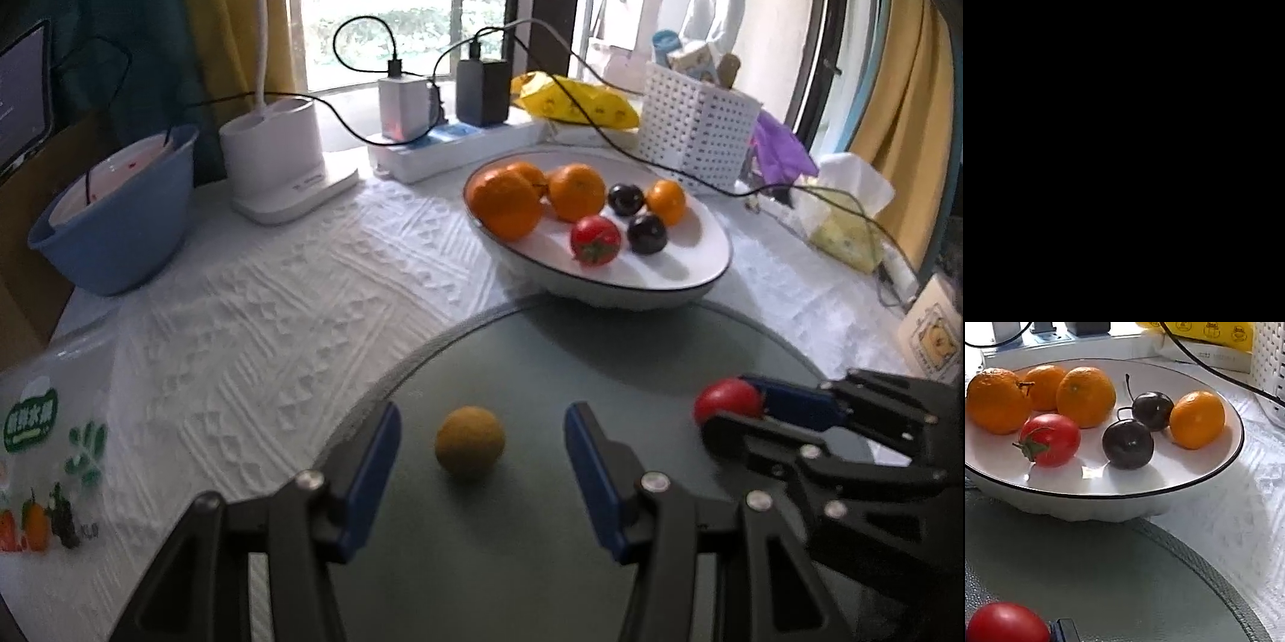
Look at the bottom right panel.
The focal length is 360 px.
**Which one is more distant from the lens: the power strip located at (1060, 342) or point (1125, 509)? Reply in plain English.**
The power strip located at (1060, 342) is deeper.

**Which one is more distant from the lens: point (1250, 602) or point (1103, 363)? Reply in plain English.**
Point (1103, 363) is deeper.

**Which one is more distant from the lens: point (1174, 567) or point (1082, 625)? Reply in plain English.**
Point (1174, 567) is deeper.

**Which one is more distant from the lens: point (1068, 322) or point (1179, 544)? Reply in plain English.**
Point (1068, 322) is deeper.

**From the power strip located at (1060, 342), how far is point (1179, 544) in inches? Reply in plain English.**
I get 9.5 inches.

